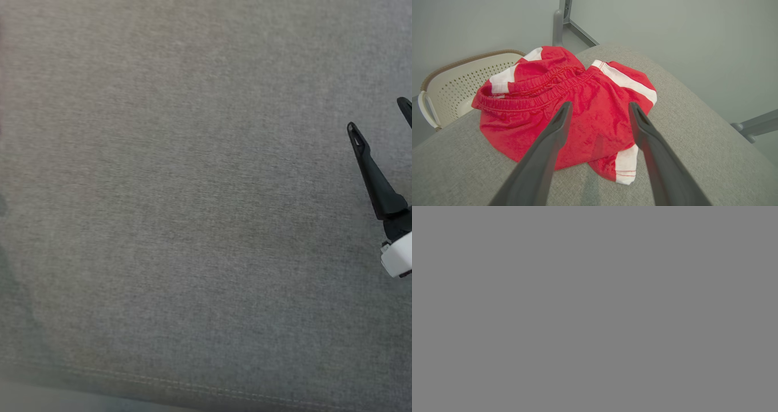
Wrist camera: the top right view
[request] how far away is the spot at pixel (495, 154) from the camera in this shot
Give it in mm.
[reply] 151
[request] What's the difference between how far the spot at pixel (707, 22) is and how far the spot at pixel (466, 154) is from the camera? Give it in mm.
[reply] 290
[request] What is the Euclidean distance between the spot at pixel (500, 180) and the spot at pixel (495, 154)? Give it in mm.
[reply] 29
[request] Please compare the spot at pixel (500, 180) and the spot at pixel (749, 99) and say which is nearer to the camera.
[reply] spot at pixel (500, 180)
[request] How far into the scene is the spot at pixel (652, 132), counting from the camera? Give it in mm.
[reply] 76
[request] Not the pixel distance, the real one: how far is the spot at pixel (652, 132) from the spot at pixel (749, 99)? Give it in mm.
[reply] 635
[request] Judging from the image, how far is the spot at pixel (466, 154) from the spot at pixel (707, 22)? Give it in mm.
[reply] 656
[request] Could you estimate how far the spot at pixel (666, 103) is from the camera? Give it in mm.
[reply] 257
